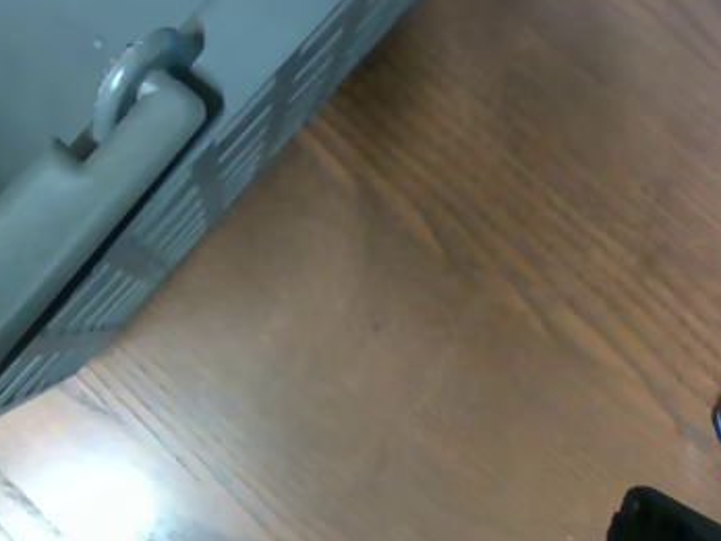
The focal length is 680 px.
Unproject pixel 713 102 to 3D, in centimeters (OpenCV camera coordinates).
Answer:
(20.4, -9.8, 42.1)

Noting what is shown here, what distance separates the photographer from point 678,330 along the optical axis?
40.3 cm

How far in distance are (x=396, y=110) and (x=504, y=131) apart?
0.207 feet

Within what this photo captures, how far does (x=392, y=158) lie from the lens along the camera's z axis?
385 mm

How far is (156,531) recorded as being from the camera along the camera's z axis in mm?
339

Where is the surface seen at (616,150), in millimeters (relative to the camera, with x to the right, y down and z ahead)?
(145, -69, 408)

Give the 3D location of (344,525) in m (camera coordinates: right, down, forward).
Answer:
(-0.009, 0.137, 0.358)

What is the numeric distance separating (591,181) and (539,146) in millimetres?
36

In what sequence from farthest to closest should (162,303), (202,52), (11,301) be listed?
(162,303), (202,52), (11,301)

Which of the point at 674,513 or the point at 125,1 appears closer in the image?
the point at 674,513

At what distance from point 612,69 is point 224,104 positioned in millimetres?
320

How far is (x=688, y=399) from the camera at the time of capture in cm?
40.0

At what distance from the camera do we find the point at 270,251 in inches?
14.45

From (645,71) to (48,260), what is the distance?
0.38 m

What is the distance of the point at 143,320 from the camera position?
1.148 feet

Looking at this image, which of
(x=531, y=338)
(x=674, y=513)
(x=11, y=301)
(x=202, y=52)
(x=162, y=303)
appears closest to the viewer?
(x=674, y=513)

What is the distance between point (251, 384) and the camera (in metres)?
0.36

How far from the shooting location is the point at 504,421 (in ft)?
1.25

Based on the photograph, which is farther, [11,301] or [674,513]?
[11,301]

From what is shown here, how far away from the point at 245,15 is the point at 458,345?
25.5 centimetres

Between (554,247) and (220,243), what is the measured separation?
0.615 ft

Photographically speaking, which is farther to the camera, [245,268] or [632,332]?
[632,332]

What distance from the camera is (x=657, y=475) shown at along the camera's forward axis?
39.2 centimetres
